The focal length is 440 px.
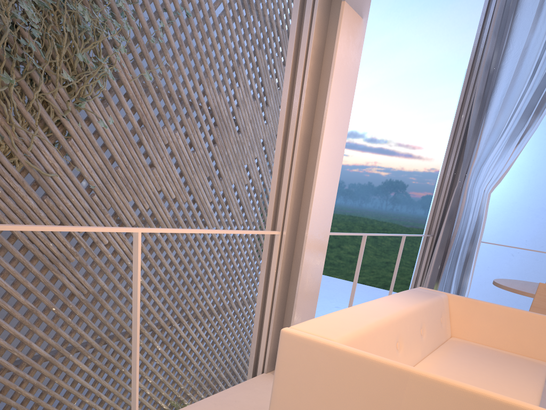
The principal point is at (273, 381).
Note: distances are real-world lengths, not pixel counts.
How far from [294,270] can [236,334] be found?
116 inches

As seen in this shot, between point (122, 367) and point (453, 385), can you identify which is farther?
point (122, 367)

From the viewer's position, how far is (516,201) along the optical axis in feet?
25.4

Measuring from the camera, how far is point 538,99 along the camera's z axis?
2.40 m

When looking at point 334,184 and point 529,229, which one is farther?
point 529,229

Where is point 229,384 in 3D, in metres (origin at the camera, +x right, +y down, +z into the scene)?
(-0.46, 0.03, 4.56)

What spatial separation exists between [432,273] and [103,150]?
6.91 ft

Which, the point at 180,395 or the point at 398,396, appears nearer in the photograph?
the point at 398,396

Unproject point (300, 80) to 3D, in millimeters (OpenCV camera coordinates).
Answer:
(77, -848, 1237)

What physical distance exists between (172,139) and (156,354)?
1.52m

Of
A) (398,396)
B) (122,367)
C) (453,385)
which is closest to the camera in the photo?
(453,385)

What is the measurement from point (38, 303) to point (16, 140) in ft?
2.61

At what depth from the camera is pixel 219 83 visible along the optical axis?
10.2ft

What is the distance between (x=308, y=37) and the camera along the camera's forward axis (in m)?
1.20

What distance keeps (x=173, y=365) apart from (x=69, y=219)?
1.47m

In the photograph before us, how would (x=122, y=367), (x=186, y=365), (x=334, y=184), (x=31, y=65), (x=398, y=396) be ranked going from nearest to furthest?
(x=398, y=396)
(x=334, y=184)
(x=31, y=65)
(x=122, y=367)
(x=186, y=365)

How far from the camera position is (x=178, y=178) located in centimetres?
301

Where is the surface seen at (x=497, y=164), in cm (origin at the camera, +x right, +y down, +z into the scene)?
(133, -128, 259)

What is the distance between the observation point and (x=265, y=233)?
133 cm

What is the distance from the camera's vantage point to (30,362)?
7.91 feet

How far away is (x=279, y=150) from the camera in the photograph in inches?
52.2

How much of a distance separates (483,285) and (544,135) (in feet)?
8.37

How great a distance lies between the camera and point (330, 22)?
122 centimetres
